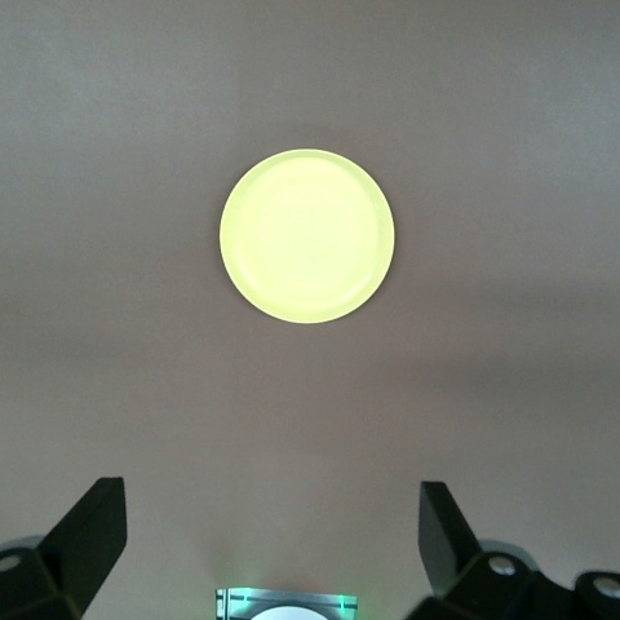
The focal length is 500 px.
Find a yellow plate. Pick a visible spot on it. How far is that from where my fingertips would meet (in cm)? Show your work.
Where the fingertips would meet: pixel (277, 494), depth ≈ 16.4 cm
Yellow plate: pixel (305, 218), depth ≈ 53.4 cm
Ahead = object depth − fingertip depth = 53.4 − 16.4 = 37.0 cm
Right of the fingertips ≈ 0.5 cm
Down from the fingertips ≈ -15.9 cm
Straight-line distance = √(ahead² + right² + down²) = √(37.0² + 0.5² + (-15.9)²) = 40.3 cm
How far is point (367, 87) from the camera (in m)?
0.498
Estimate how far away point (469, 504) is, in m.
0.626
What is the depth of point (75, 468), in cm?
62.8
